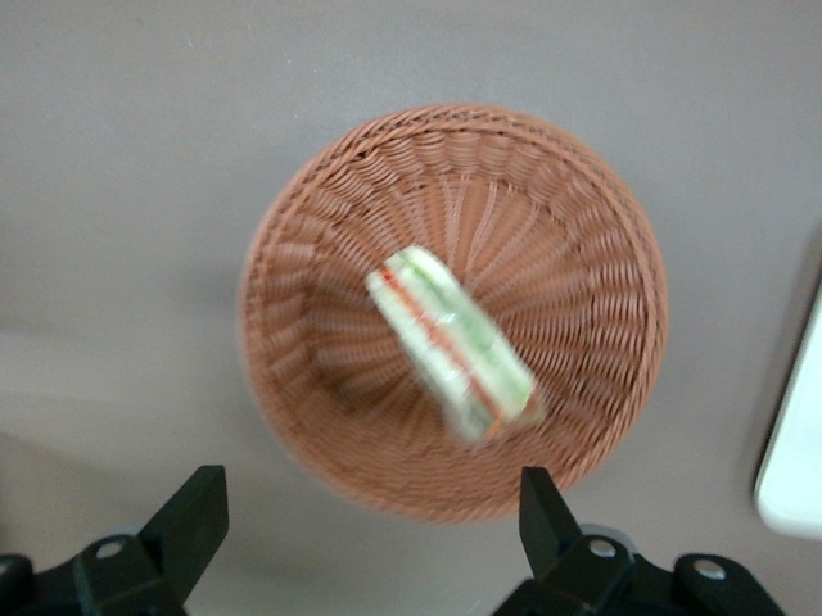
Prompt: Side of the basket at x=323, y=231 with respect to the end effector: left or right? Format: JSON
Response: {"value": "left"}

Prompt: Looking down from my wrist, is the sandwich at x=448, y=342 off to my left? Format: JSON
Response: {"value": false}

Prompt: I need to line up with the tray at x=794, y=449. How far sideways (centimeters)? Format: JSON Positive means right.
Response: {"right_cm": 32.8}

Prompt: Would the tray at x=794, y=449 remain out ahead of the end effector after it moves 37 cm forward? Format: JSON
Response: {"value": false}

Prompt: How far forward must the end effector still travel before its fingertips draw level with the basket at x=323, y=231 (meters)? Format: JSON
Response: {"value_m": 0.216}

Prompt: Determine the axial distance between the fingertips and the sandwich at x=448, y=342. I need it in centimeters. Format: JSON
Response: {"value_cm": 14.2}

